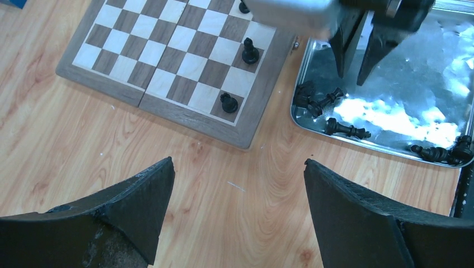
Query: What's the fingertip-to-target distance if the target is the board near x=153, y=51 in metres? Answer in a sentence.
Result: The distance separating the board from the fingertips is 0.223 m.
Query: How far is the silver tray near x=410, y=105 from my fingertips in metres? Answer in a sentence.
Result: The straight-line distance between the gripper tips and the silver tray is 0.222 m.
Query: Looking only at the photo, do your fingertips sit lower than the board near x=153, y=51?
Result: Yes.
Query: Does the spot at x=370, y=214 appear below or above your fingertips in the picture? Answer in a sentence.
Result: In the picture, the spot at x=370, y=214 is below the fingertips.
